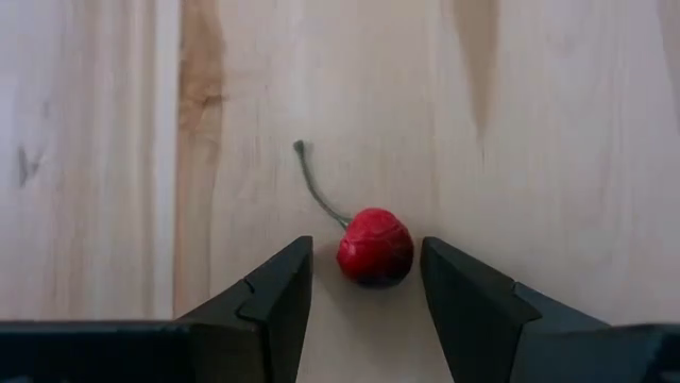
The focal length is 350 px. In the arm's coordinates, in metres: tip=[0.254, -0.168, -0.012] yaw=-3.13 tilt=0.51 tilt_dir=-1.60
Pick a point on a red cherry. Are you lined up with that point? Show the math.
Red cherry: pixel (374, 245)
Where the gripper would land: (374, 255)
Error right in the image ≈ -0.001 m
Error up in the image ≈ 0.003 m
Image right, in the arm's axes = (cos(yaw), sin(yaw)) = (cos(-3.13), sin(-3.13)) = (-1.000, -0.012)
Image up, in the arm's axes = (-sin(yaw), cos(yaw)) = (0.012, -1.000)
Move = error right * image right + error up * image up = -0.001 * (-1.000, -0.012) + 0.003 * (0.012, -1.000) = (0.001, -0.003) m
Target = tip + move = (0.254, -0.168) + (0.001, -0.003) = (0.255, -0.171) m
Distance to move = sqrt(0.001^2 + (-0.003)^2) = 0.003 m
Lined up (within 0.02 m)? 0.003 < 0.02, so yes
